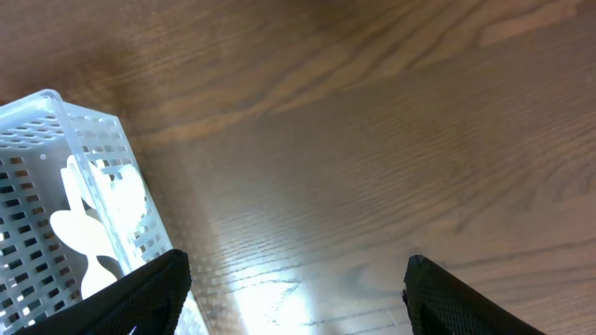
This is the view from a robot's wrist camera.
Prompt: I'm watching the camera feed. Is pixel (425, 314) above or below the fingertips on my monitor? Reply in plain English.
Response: Pixel (425, 314) appears below the fingertips in the camera image.

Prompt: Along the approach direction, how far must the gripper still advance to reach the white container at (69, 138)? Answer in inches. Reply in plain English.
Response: Depth-wise, along the approach, the white container at (69, 138) lies in front of the fingers by 5.6in.

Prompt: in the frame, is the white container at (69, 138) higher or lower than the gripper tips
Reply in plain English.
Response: In the frame, the white container at (69, 138) appears higher than the gripper tips.

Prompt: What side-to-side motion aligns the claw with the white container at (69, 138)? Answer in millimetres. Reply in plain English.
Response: The left/right displacement of the white container at (69, 138) relative to the tool tip is 172mm to the left.

